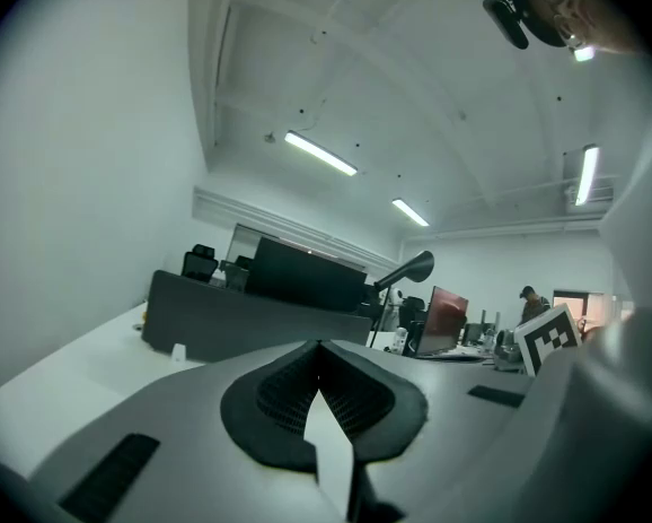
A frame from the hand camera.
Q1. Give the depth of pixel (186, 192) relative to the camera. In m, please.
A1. 2.021 meters

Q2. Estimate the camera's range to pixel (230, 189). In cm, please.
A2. 280.1 centimeters

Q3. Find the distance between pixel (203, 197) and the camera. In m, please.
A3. 2.494 meters

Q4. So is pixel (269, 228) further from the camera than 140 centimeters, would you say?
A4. yes

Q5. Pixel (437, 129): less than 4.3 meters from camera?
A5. yes

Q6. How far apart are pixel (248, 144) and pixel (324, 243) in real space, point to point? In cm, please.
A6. 264.1 centimeters

